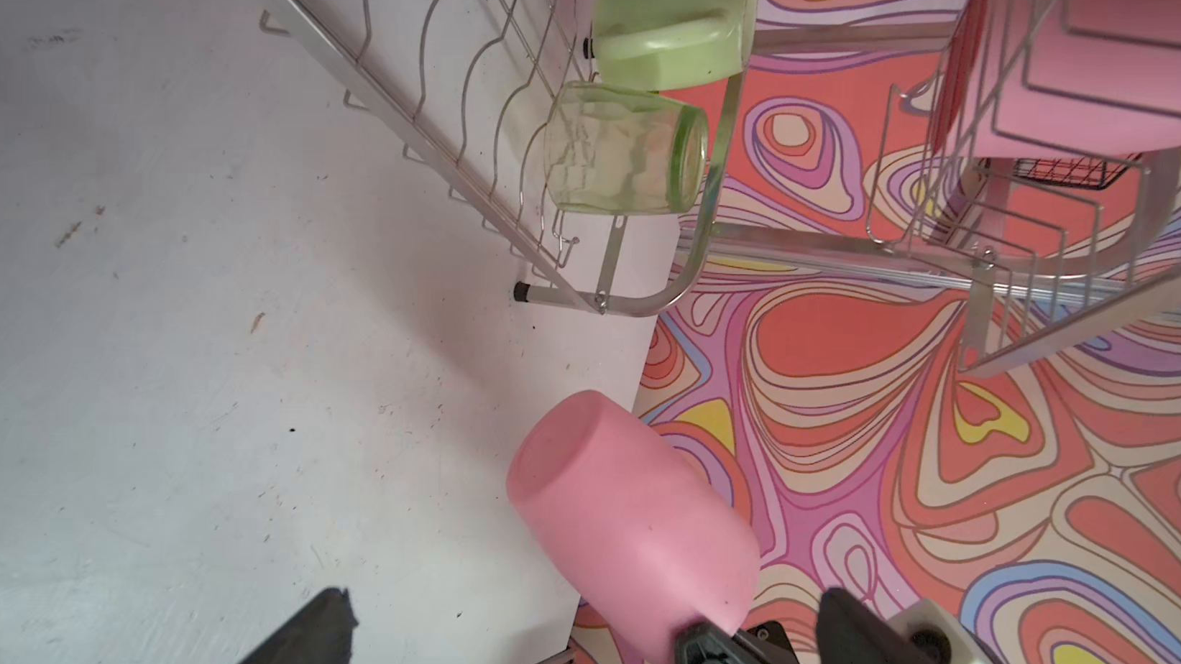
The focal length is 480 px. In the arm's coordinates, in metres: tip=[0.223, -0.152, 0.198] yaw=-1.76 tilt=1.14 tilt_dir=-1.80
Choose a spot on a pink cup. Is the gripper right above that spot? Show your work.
Pink cup: at (1141, 74)
Spot straight below the gripper: (59, 387)
Gap right in the image ≈ 0.266 m
Gap up in the image ≈ 0.085 m
Image right, in the arm's axes = (cos(yaw), sin(yaw)) = (cos(-1.76), sin(-1.76)) = (-0.188, -0.982)
Image up, in the arm's axes = (-sin(yaw), cos(yaw)) = (0.982, -0.188)
Move = gap right × image right + gap up × image up = 0.266 × (-0.188, -0.982) + 0.085 × (0.982, -0.188) = (0.033, -0.277) m
New position = tip + move = (0.223, -0.152) + (0.033, -0.277) = (0.256, -0.429) m
Distance to move = √(0.033² + (-0.277)²) = 0.279 m
Lined up (within 0.02 m)? 0.279 ≥ 0.02, so no
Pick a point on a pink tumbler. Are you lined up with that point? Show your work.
Pink tumbler: at (638, 532)
Spot straight below the gripper: (59, 387)
Gap right in the image ≈ 0.079 m
Gap up in the image ≈ -0.064 m
Image right, in the arm's axes = (cos(yaw), sin(yaw)) = (cos(-1.76), sin(-1.76)) = (-0.188, -0.982)
Image up, in the arm's axes = (-sin(yaw), cos(yaw)) = (0.982, -0.188)
Move = gap right × image right + gap up × image up = 0.079 × (-0.188, -0.982) + (-0.064) × (0.982, -0.188) = (-0.078, -0.066) m
New position = tip + move = (0.223, -0.152) + (-0.078, -0.066) = (0.145, -0.218) m
Distance to move = √((-0.078)² + (-0.066)²) = 0.102 m
Lined up (within 0.02 m)? 0.102 ≥ 0.02, so no
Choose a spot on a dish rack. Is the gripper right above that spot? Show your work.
Dish rack: at (499, 8)
Spot straight below the gripper: (59, 387)
Gap right in the image ≈ 0.285 m
Gap up in the image ≈ 0.120 m
Image right, in the arm's axes = (cos(yaw), sin(yaw)) = (cos(-1.76), sin(-1.76)) = (-0.188, -0.982)
Image up, in the arm's axes = (-sin(yaw), cos(yaw)) = (0.982, -0.188)
Move = gap right × image right + gap up × image up = 0.285 × (-0.188, -0.982) + 0.120 × (0.982, -0.188) = (0.064, -0.302) m
New position = tip + move = (0.223, -0.152) + (0.064, -0.302) = (0.287, -0.454) m
Distance to move = √(0.064² + (-0.302)²) = 0.309 m
Lined up (within 0.02 m)? 0.309 ≥ 0.02, so no
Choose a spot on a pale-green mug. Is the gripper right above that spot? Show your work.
Pale-green mug: at (676, 5)
Spot straight below the gripper: (59, 387)
Gap right in the image ≈ 0.316 m
Gap up in the image ≈ 0.120 m
Image right, in the arm's axes = (cos(yaw), sin(yaw)) = (cos(-1.76), sin(-1.76)) = (-0.188, -0.982)
Image up, in the arm's axes = (-sin(yaw), cos(yaw)) = (0.982, -0.188)
Move = gap right × image right + gap up × image up = 0.316 × (-0.188, -0.982) + 0.120 × (0.982, -0.188) = (0.058, -0.333) m
New position = tip + move = (0.223, -0.152) + (0.058, -0.333) = (0.281, -0.485) m
Distance to move = √(0.058² + (-0.333)²) = 0.338 m
Lined up (within 0.02 m)? 0.338 ≥ 0.02, so no
